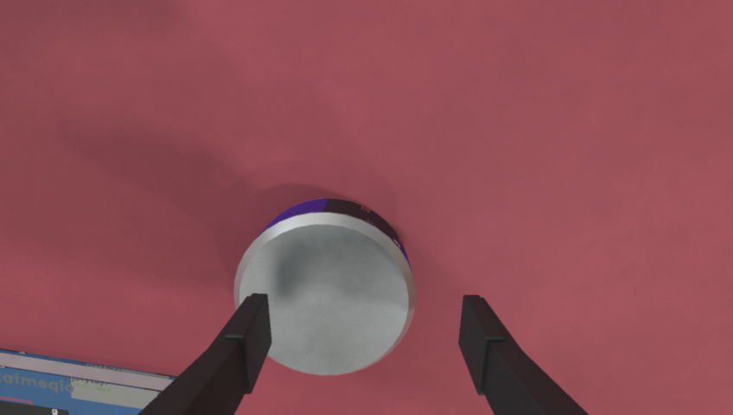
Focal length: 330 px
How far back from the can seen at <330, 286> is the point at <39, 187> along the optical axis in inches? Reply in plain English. Approximately 0.9 in.
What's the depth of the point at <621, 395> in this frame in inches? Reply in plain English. Roughly 8.2 in from the viewpoint.
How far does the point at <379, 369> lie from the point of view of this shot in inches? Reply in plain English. I'd estimate 8.0 in.
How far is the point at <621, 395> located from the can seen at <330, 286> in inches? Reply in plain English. Estimated: 8.0 in.
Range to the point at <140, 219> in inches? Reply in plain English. Maybe 6.9 in.
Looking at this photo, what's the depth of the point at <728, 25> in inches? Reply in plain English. Roughly 6.1 in.
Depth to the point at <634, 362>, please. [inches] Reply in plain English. It's 8.0 in away.
